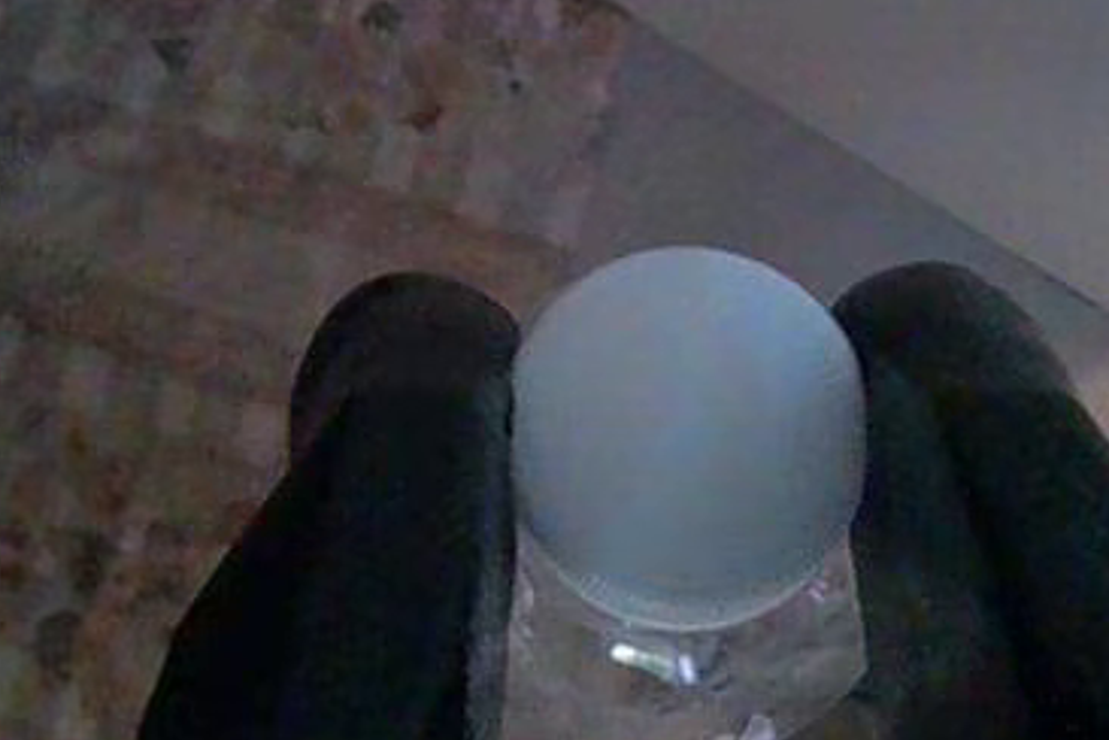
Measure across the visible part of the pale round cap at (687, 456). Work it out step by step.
Physical size ≈ 2.8 cm
Endpoints: (687, 250), (687, 626)
Size in pixels = 626 − 250 = 376 px
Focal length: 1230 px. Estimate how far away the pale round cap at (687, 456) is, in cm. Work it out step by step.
Distance from the camera = focal length × physical size ÷ size in pixels = 1230 × 2.8 ÷ 376 = 9.2 cm
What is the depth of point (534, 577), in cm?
9.2
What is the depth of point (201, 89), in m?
0.685
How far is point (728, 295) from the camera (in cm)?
9.3
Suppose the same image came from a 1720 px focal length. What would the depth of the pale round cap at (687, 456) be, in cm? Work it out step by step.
Distance from the camera = focal length × physical size ÷ size in pixels = 1720 × 2.8 ÷ 376 = 12.8 cm
